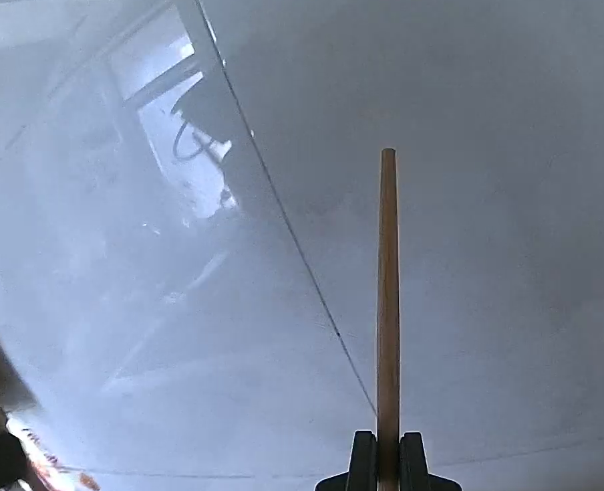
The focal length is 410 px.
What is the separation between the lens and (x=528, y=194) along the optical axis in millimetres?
158

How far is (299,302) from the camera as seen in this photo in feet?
0.713

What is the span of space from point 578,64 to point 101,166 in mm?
253

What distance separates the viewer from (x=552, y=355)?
178 mm

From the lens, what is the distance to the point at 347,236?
0.639 feet

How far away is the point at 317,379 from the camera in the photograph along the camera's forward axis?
0.233 metres

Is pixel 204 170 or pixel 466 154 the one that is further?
pixel 204 170

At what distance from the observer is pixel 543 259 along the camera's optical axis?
0.164 metres

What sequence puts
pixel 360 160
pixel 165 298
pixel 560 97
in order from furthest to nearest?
pixel 165 298 → pixel 360 160 → pixel 560 97

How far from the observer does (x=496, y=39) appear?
0.140 meters

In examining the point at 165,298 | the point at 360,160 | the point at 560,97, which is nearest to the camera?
the point at 560,97

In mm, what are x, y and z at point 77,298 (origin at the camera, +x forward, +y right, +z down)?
(283, -176, 31)

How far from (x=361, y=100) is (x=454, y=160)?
0.047 metres

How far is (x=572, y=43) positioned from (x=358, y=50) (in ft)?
0.295

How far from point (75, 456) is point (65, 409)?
0.101 metres

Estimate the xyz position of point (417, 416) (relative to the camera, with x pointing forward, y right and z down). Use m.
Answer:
(0.220, 0.067, 0.100)

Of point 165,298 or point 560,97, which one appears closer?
point 560,97

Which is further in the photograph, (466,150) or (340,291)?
(340,291)

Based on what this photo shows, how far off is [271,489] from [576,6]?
0.378 metres

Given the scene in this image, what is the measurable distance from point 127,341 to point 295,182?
18.1 centimetres

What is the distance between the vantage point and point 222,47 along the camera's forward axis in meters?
0.180

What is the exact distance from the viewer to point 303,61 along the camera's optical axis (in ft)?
0.561

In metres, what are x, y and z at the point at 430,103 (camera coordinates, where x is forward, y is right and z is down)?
(0.160, 0.050, -0.062)
